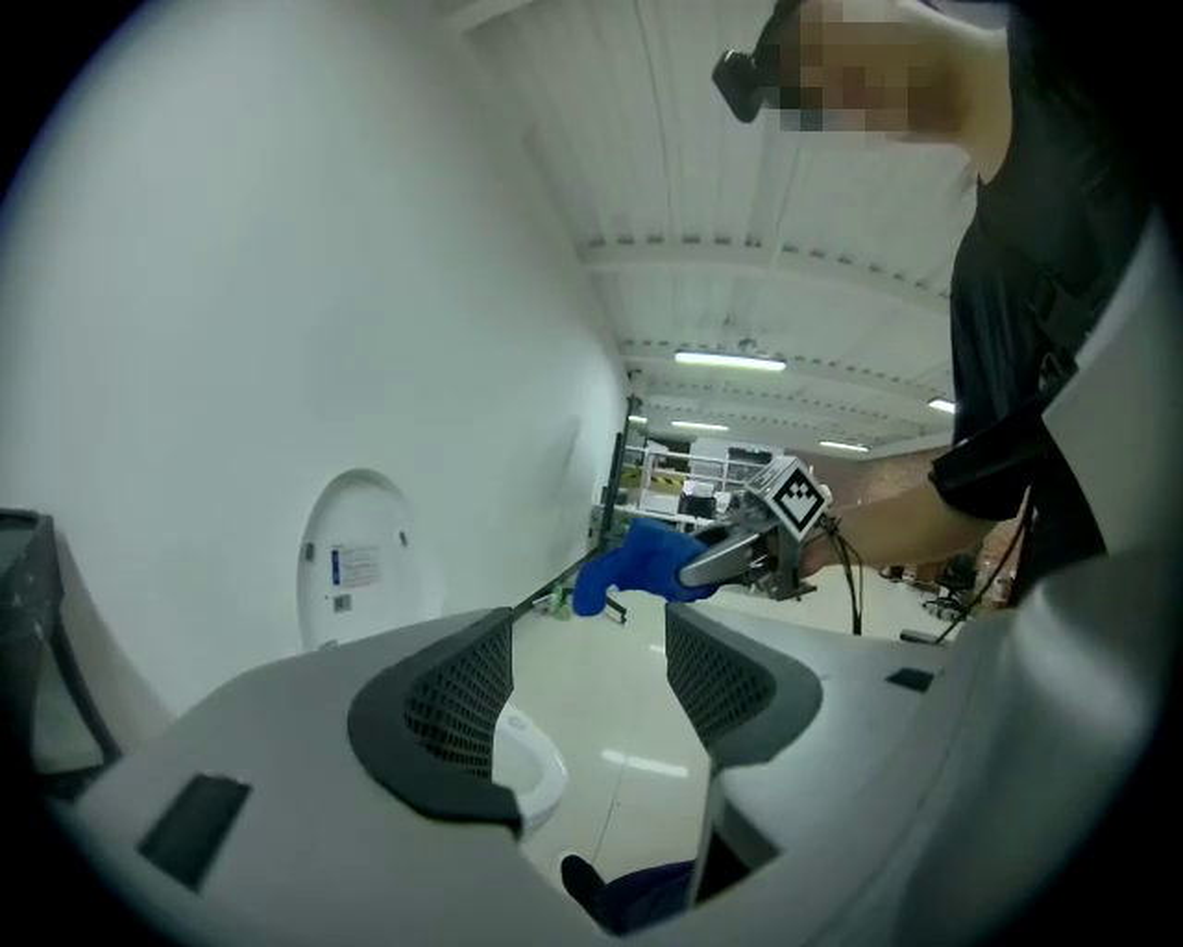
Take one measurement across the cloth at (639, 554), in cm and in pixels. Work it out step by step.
Real size ≈ 8.4 cm
Edges: (635, 518), (645, 592)
Size in pixels = sqrt((645 - 635)^2 + (592 - 518)^2) = 75 px
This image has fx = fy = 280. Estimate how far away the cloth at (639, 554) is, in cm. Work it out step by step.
Depth = focal length * real size / size in pixels = 280 * 8.4 / 75 = 31.4 cm
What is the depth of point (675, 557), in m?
0.283
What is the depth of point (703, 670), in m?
0.070
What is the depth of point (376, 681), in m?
0.040
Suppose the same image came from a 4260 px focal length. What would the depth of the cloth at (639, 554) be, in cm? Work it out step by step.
Depth = focal length * real size / size in pixels = 4260 * 8.4 / 75 = 477.1 cm
